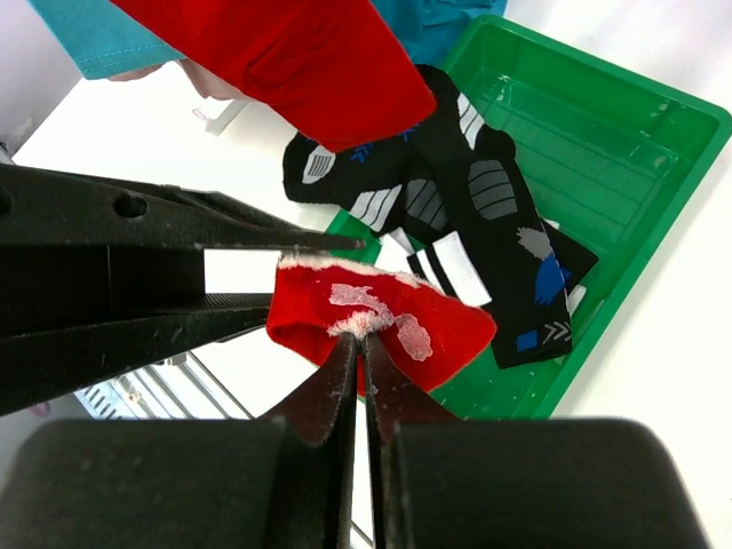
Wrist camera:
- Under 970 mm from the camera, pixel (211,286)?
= yes
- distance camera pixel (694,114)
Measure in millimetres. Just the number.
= 375
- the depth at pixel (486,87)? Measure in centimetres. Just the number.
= 47.8
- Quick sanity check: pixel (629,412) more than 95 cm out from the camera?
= no
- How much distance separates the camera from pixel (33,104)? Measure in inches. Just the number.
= 25.3
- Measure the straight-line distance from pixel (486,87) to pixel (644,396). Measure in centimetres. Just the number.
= 34.0
